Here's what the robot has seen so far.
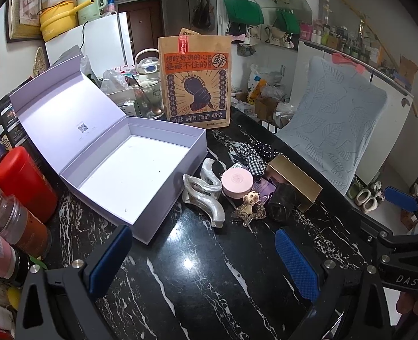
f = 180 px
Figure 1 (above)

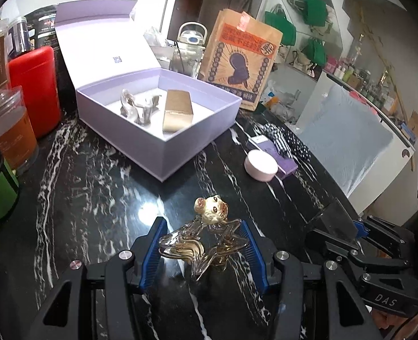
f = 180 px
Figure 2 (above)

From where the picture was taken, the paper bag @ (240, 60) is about 34cm away.
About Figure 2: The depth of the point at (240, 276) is 15cm.
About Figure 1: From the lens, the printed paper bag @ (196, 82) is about 35cm away.
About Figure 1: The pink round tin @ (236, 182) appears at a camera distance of 26cm.
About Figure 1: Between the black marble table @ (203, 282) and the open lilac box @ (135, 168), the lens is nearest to the black marble table.
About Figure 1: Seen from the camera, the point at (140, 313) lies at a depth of 16cm.
